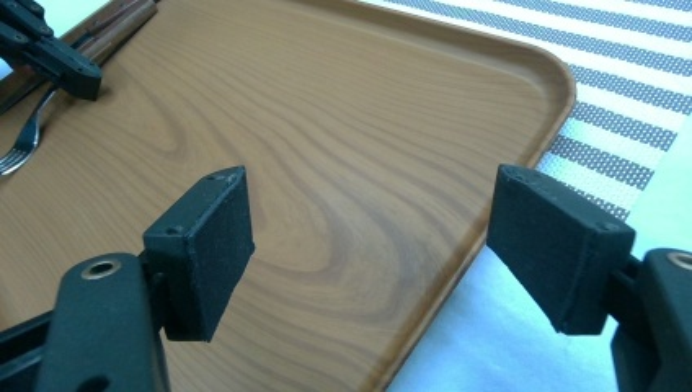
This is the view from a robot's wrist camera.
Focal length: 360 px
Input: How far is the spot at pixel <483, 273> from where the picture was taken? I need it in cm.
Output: Approx. 13.6 centimetres
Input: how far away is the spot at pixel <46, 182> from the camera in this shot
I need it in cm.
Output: Approx. 22.5 centimetres
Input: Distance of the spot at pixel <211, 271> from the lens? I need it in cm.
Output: Approx. 7.9 centimetres
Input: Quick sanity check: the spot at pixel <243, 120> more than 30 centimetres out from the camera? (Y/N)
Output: N
